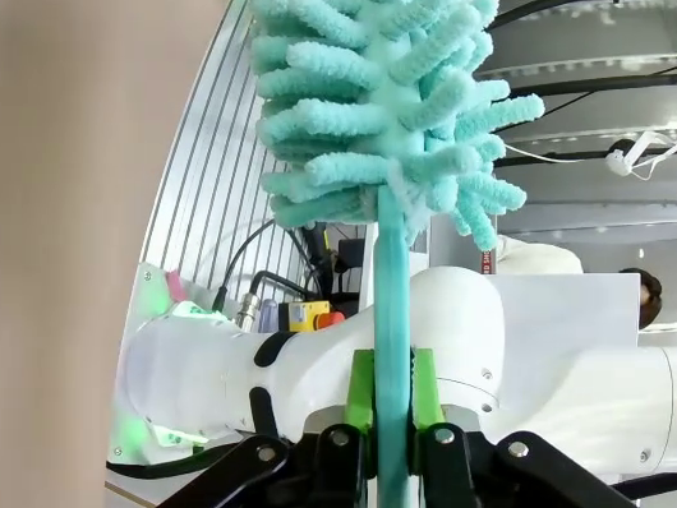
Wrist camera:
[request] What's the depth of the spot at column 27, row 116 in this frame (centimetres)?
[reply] 26.7 cm
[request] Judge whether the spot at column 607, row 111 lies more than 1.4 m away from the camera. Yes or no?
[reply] Yes
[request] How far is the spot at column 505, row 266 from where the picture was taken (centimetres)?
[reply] 166.2 cm
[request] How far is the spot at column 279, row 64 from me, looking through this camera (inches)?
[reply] 5.0 in
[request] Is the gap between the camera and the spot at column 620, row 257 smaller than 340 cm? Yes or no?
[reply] Yes
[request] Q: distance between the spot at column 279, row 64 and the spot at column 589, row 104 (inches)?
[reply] 119.2 in
